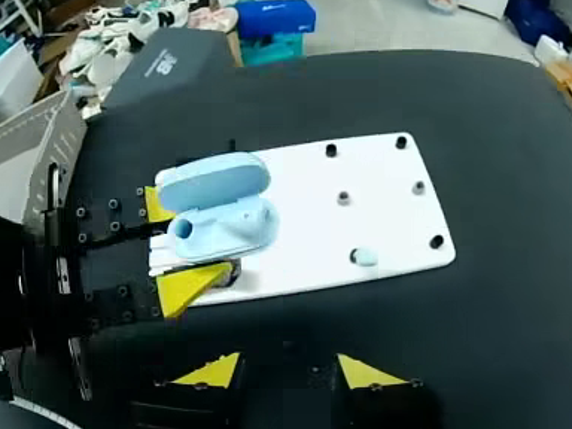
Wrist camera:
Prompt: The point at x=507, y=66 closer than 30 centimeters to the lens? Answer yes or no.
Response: no

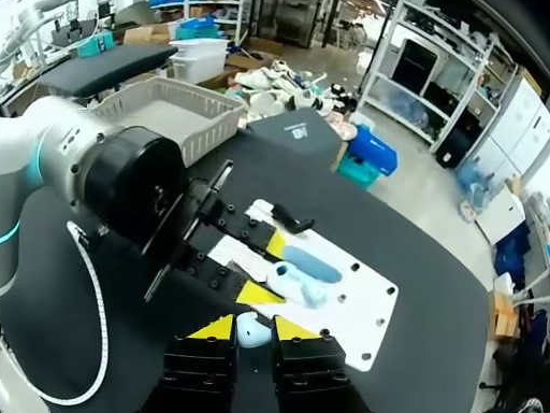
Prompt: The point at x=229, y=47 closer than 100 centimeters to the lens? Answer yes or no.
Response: no

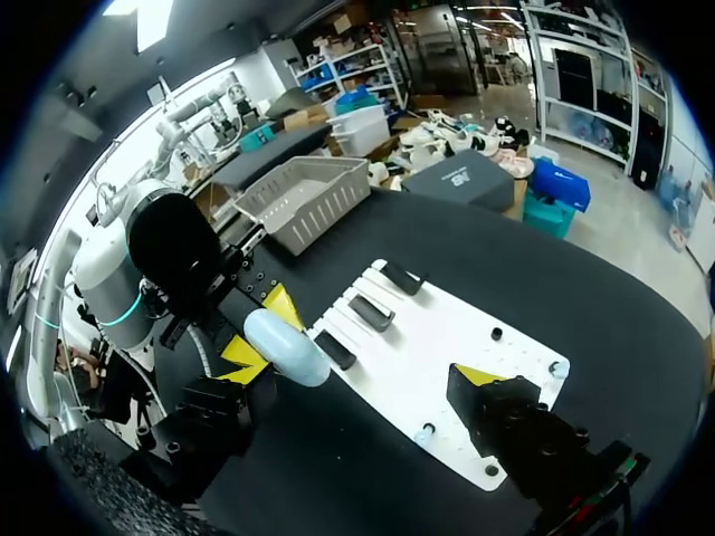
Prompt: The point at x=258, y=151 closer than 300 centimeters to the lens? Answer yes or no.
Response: yes

